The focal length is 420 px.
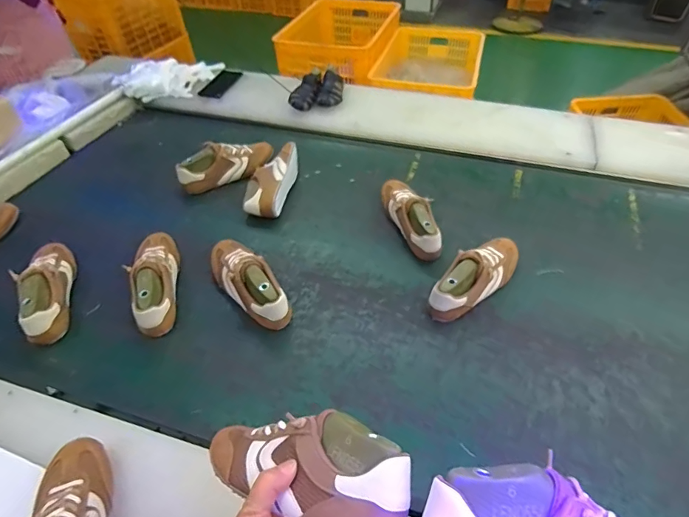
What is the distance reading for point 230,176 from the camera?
1053 millimetres

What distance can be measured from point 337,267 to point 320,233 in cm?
11.5

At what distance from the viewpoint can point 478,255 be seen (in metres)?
0.747

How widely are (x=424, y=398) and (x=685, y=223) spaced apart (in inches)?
29.69

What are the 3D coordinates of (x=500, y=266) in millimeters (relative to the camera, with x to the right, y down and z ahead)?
(300, 15, 777)

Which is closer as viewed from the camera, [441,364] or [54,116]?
[441,364]

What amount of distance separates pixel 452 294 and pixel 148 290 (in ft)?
1.729

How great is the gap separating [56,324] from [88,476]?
13.44 inches

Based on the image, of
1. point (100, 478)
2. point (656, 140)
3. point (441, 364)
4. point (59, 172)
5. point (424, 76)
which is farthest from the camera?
point (424, 76)

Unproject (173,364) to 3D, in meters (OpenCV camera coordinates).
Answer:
(-0.291, 0.182, 0.733)

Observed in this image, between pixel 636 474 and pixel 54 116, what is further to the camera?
pixel 54 116

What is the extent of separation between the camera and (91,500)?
0.504 metres

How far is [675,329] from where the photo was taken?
2.363 feet

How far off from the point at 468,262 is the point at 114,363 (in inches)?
25.28

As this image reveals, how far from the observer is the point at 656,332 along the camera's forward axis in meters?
0.718

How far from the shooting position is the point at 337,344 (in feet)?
2.383

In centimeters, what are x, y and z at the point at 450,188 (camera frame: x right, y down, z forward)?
(26.0, -17.0, 99.7)

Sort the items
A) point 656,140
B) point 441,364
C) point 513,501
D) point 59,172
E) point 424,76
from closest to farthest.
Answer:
point 513,501
point 441,364
point 656,140
point 59,172
point 424,76

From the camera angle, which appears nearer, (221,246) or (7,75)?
(221,246)

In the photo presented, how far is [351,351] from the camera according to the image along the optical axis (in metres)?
0.716

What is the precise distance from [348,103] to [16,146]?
2.791 feet

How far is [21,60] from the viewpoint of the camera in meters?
1.331

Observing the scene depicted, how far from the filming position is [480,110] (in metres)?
1.093
